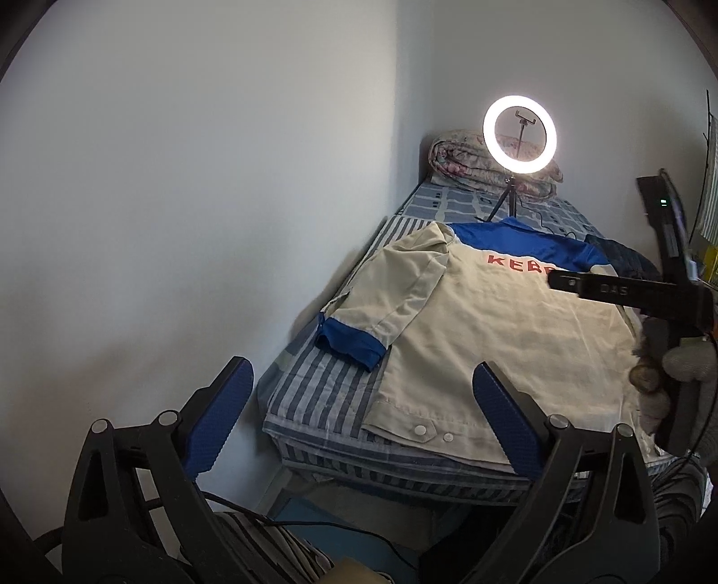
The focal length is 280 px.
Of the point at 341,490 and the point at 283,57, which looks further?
the point at 341,490

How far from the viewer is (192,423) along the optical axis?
0.065 m

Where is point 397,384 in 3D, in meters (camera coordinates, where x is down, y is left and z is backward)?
(0.138, -0.052, -0.361)

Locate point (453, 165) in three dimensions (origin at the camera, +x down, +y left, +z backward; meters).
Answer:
(-0.624, -0.494, -1.300)

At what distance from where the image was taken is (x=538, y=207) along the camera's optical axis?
1.224 meters

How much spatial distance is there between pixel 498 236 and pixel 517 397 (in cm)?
78.4

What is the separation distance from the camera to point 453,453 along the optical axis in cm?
26.7

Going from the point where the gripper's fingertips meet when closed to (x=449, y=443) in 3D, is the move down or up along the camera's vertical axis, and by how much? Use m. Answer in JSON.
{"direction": "down", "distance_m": 0.155}

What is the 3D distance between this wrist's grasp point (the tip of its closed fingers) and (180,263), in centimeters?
19.7

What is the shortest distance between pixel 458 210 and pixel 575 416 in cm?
91.9

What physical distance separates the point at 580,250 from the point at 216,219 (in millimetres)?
917

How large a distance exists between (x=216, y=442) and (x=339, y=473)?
1.112ft

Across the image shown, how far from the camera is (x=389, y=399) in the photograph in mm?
335

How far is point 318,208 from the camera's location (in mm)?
464

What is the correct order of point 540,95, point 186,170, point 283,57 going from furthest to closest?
point 540,95 > point 283,57 > point 186,170

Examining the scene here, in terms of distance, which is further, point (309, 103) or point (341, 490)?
point (341, 490)

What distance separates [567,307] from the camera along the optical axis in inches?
18.31

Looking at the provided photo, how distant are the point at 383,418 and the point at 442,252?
417mm

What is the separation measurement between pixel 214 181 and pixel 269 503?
0.594 m

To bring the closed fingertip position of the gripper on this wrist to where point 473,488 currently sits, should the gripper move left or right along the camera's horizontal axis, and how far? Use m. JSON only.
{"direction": "right", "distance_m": 0.149}

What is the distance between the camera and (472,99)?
1443 mm

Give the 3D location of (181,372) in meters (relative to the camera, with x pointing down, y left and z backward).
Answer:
(0.093, 0.187, -0.236)

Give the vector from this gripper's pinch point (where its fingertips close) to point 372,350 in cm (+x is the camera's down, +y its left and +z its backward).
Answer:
(6.4, -1.9, -27.3)

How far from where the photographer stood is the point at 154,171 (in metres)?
0.164

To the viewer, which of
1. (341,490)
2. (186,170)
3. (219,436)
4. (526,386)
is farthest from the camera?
(341,490)

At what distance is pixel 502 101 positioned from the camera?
2.219 ft

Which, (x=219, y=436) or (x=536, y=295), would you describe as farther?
(x=536, y=295)
